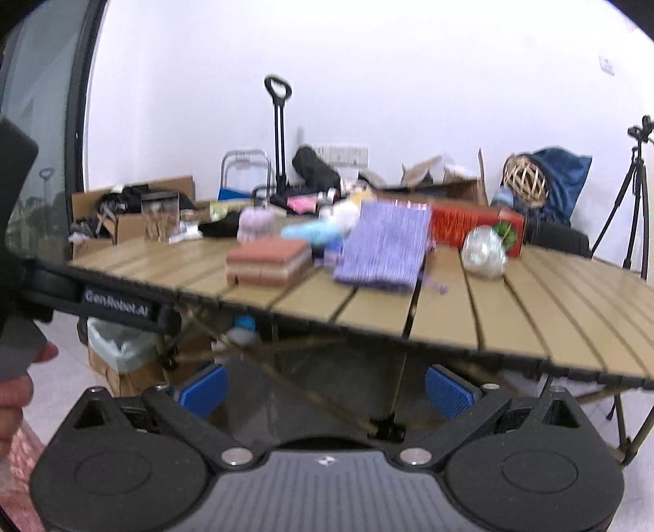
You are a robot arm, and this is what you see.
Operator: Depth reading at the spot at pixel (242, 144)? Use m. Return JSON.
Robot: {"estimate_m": 1.4}
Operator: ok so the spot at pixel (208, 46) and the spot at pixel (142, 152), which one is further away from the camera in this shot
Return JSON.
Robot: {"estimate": "spot at pixel (142, 152)"}
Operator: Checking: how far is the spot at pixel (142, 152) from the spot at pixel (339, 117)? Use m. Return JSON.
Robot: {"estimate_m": 1.4}
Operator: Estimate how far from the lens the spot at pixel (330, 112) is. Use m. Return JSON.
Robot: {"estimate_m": 1.2}
